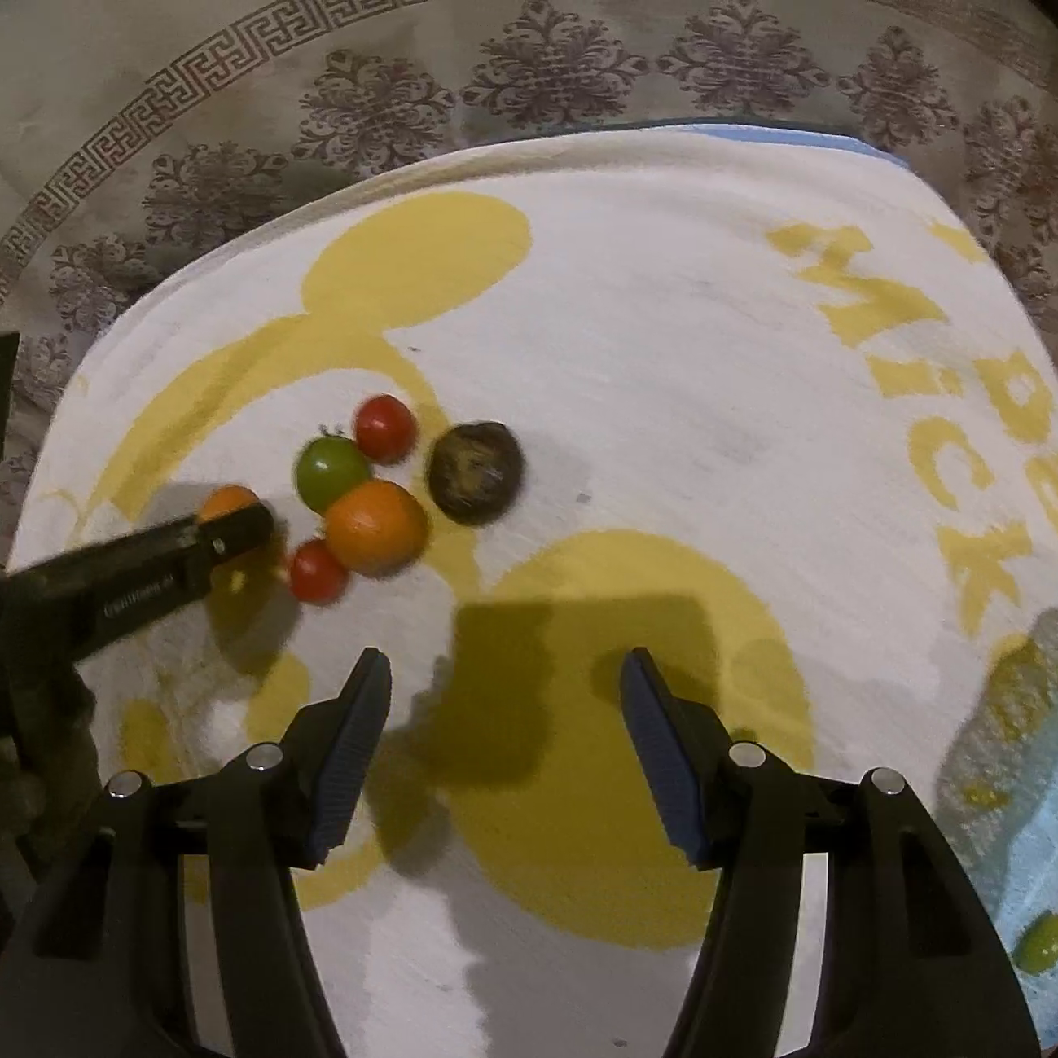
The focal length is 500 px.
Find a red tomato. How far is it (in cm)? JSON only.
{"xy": [382, 424], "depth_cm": 20.2}
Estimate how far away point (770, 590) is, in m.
0.158
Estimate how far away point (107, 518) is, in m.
0.258
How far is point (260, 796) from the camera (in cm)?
6.6
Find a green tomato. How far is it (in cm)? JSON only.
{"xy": [332, 468], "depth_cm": 19.5}
